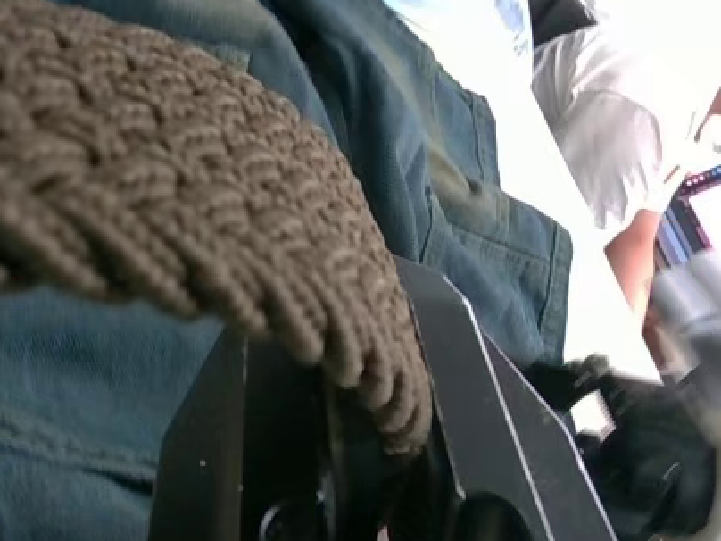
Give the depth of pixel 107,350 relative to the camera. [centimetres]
19.0
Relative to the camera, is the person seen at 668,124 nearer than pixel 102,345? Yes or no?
no
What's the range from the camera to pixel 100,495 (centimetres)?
17.0
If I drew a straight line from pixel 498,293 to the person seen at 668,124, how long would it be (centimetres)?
67.2
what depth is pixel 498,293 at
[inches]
16.5
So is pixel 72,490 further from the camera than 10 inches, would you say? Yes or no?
no
